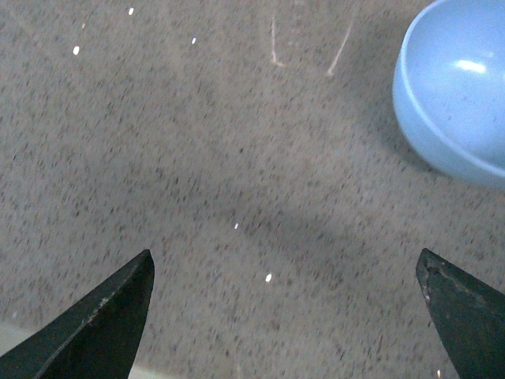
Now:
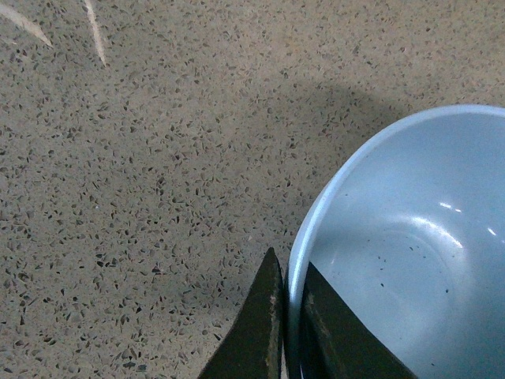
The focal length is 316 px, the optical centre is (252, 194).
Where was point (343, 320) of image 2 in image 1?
on the gripper
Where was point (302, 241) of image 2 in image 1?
moved
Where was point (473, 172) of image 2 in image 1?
out of view
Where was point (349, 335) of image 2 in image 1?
on the gripper
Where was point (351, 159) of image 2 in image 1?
moved
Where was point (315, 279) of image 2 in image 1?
on the gripper
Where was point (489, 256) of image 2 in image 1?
out of view
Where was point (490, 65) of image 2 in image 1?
out of view
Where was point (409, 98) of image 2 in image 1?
out of view
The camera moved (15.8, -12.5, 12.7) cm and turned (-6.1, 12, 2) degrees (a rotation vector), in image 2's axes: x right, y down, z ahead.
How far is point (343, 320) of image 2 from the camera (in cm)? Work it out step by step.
Same point in image 1: it moves with the camera, so can't triangulate
Depth ≈ 7.0 cm
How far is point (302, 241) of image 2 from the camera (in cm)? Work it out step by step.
Same point in image 1: it moved, so can't triangulate
Depth ≈ 8.1 cm
